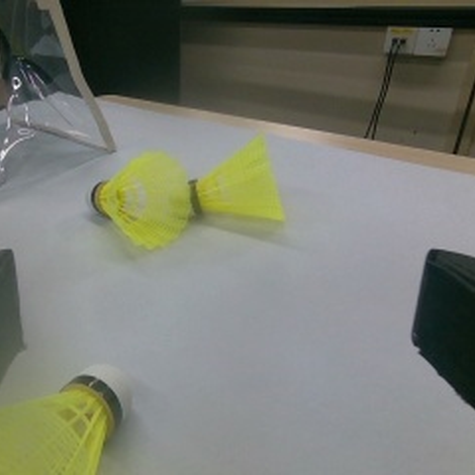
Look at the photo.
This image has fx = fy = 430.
What's the grasp width for the yellow shuttlecock at pixel (141, 198)? I need it in cm.
5.9 cm
From the camera, how far is the yellow shuttlecock at pixel (141, 198)? I need it in cm.
30.0 cm
